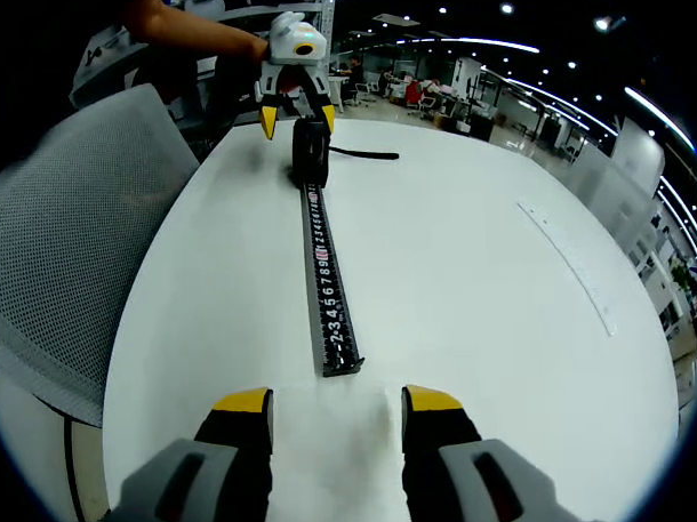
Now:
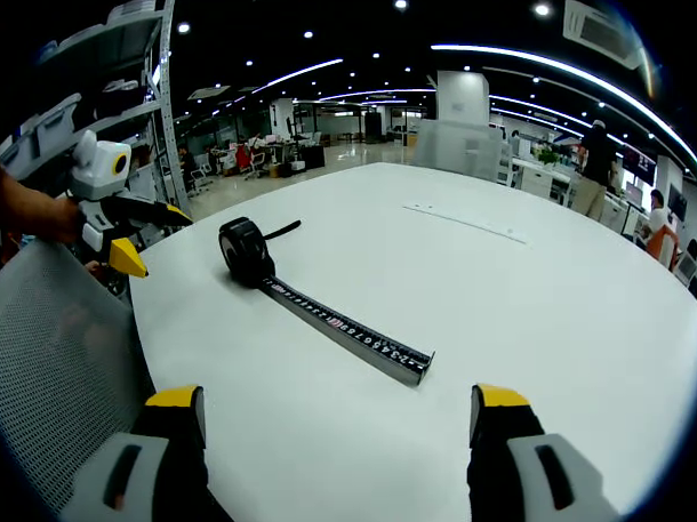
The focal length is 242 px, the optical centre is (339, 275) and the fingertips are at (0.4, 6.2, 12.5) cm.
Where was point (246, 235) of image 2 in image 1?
[317, 135]
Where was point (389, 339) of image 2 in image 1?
[345, 307]
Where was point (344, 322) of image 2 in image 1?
[329, 259]
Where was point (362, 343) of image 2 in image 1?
[320, 292]
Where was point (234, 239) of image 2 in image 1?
[302, 133]
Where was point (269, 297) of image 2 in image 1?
[300, 201]
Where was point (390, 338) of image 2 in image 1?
[347, 307]
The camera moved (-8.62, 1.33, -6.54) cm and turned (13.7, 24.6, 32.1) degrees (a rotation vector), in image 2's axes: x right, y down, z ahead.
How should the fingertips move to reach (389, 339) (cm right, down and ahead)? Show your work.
Same point in image 1: (345, 307)
Lens distortion: small
Without the rotation = (345, 307) rotated by (-13.7, -24.6, -32.1) degrees = (275, 393)
Disparity in x = 275 − 389 = -114 px
Pixels from centre = 275 − 339 = -64 px
Depth = (focal length × move right − pixels from centre × move ahead) / disparity = (242 × (-8.62) − (-64) × (-6.54)) / (-114) = (-2086.04 − 418.56) / (-114) = -2504.6 / (-114) = 22.0 cm
Right of the camera ≈ 4.7 cm
Down from the camera ≈ 6.1 cm
Offset = (right, down, depth) − fingertips = (4.7, 6.1, 22.0) − (0.4, 6.2, 12.5) = (4.3, -0.1, 9.5) cm
Between the fingers? no
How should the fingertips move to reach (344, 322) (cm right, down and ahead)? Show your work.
Same point in image 1: (329, 259)
Lens distortion: small
Without the rotation = (329, 259) rotated by (-13.7, -24.6, -32.1) degrees = (229, 357)
Disparity in x = 229 − 344 = -115 px
Pixels from centre = 229 − 339 = -110 px
Depth = (focal length × move right − pixels from centre × move ahead) / disparity = (242 × (-8.62) − (-110) × (-6.54)) / (-115) = (-2086.04 − 719.4) / (-115) = -2805.44 / (-115) = 24.4 cm
Right of the camera = (x − centre x) × depth / focal length = (344 − 339) × 24.4 / 242 = 0.5 cm
Down from the camera = (y − centre y) × depth / focal length = (322 − 275) × 24.4 / 242 = 4.7 cm
Offset = (right, down, depth) − fingertips = (0.5, 4.7, 24.4) − (0.4, 6.2, 12.5) = (0.1, -1.5, 11.9) cm
Between the fingers? no
